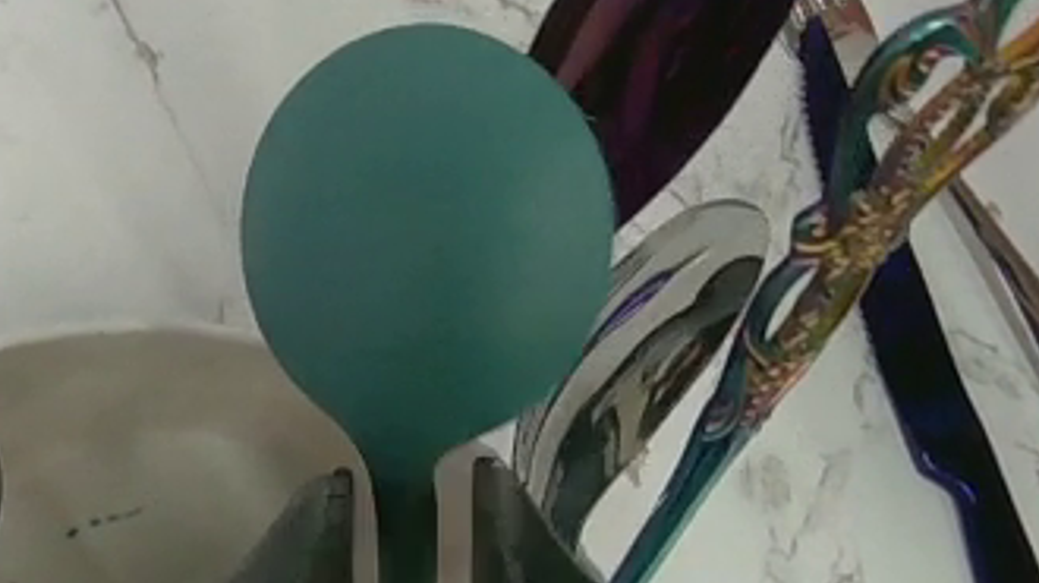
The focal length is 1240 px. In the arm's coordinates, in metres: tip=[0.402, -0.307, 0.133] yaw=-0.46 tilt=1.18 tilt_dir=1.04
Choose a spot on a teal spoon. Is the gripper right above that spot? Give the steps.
Teal spoon: at (429, 215)
Where the gripper would land: (411, 502)
Offset right in the image ~ -0.003 m
Offset up in the image ~ 0.024 m
Image right, in the arm's axes = (cos(yaw), sin(yaw)) = (cos(-0.46), sin(-0.46)) = (0.896, -0.444)
Image up, in the arm's axes = (-sin(yaw), cos(yaw)) = (0.444, 0.896)
Move = offset right * image right + offset up * image up = -0.003 * (0.896, -0.444) + 0.024 * (0.444, 0.896) = (0.008, 0.023) m
New position = tip + move = (0.402, -0.307) + (0.008, 0.023) = (0.410, -0.284) m
Distance to move = sqrt(0.008**2 + 0.023**2) = 0.024 m
Lined up (within 0.02 m)? 0.024 >= 0.02, so no
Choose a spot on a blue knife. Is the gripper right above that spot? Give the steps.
Blue knife: at (905, 335)
Where the gripper would land: (411, 502)
Offset right in the image ~ 0.138 m
Offset up in the image ~ 0.064 m
Image right, in the arm's axes = (cos(yaw), sin(yaw)) = (cos(-0.46), sin(-0.46)) = (0.896, -0.444)
Image up, in the arm's axes = (-sin(yaw), cos(yaw)) = (0.444, 0.896)
Move = offset right * image right + offset up * image up = 0.138 * (0.896, -0.444) + 0.064 * (0.444, 0.896) = (0.152, -0.004) m
New position = tip + move = (0.402, -0.307) + (0.152, -0.004) = (0.554, -0.311) m
Distance to move = sqrt(0.152**2 + (-0.004)**2) = 0.152 m
Lined up (within 0.02 m)? 0.152 >= 0.02, so no
